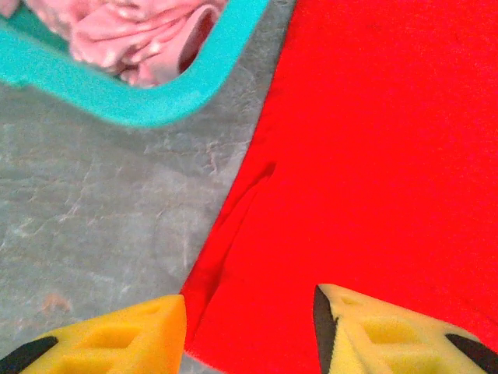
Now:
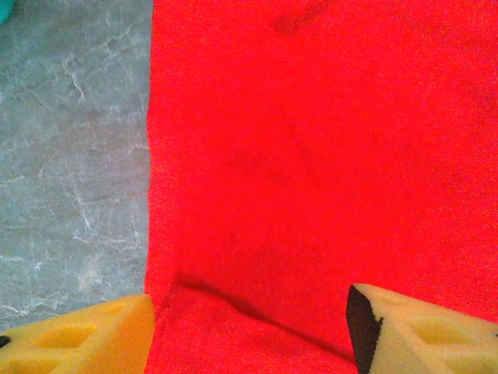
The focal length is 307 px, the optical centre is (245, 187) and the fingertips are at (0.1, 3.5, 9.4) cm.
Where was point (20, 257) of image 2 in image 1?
[111, 278]
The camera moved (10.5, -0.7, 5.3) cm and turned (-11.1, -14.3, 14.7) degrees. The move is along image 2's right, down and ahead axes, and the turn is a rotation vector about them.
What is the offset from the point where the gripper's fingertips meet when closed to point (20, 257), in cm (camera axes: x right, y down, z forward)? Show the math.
Match in image 1: (111, 278)
Lens distortion: small
Without the rotation = (111, 278) rotated by (11.1, 14.3, -14.7) degrees = (215, 231)
Shift in x = 215 - 20 = 195 px
Pixels from centre = 215 - 245 = -30 px
Depth = (focal length × move right - pixels from centre × move ahead) / shift = (307 × 10.5 - (-30) × 5.3) / 195 = (3223.5 - (-159)) / 195 = 3382.5 / 195 = 17.3 cm
Right of the camera = (x - centre x) × depth / focal length = (20 - 245) × 17.3 / 307 = -12.7 cm
Down from the camera = (y - centre y) × depth / focal length = (257 - 187) × 17.3 / 307 = 3.9 cm
From the fingertips = (right, down, depth) - fingertips = (-12.7, 3.9, 17.3) - (0.1, 3.5, 9.4) = (-12.8, 0.4, 7.9) cm
Between the fingers? no
